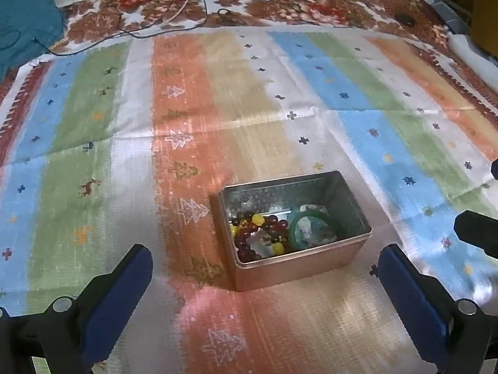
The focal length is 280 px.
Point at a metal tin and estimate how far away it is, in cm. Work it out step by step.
Location: (271, 197)
Edge pixels: (282, 178), (307, 276)
Apparent size = √((307 − 282)² + (276 − 178)²) = 101 px
Real size ≈ 10.8 cm
Depth = focal length × real size / apparent size = 280 × 10.8 / 101 = 29.9 cm
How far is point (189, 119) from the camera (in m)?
0.443
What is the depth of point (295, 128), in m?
0.454
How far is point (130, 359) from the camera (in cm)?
19.7
